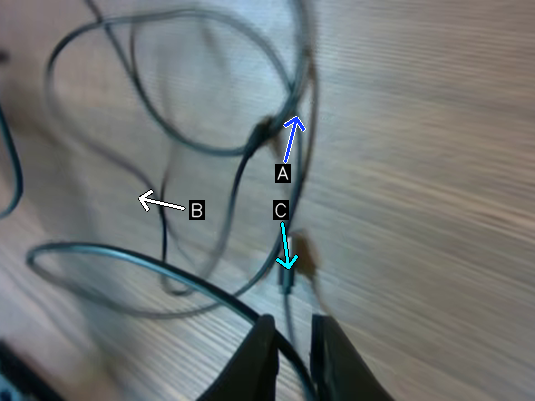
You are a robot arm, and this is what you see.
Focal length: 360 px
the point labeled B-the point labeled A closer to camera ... the point labeled A
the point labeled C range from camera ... 223 millimetres
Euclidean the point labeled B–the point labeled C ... 144 millimetres
